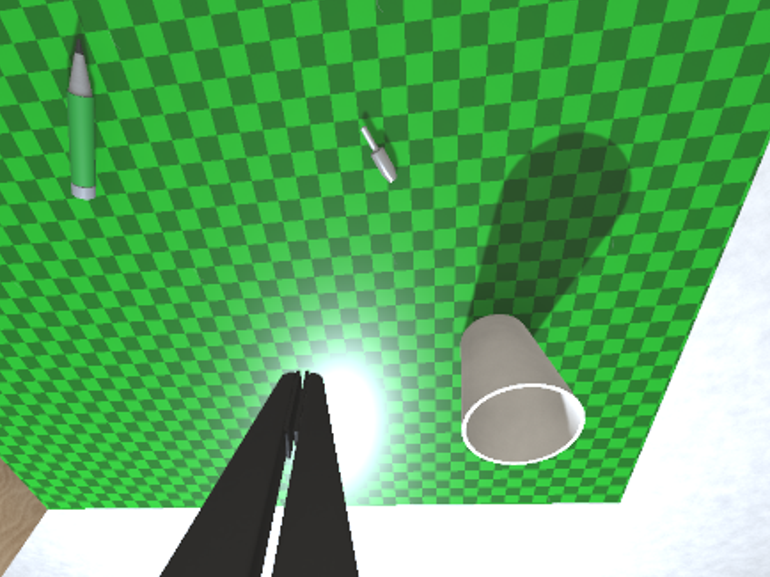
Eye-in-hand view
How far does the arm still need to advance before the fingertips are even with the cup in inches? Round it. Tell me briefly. About 8 inches, forward only.
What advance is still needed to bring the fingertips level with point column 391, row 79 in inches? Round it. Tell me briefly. 10 inches ahead.
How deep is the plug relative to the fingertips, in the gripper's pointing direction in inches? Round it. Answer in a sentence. I'd say 9 inches.
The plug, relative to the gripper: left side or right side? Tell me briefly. Easy: right.
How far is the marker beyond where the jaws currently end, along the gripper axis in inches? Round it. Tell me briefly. 9 inches in the pointing direction.
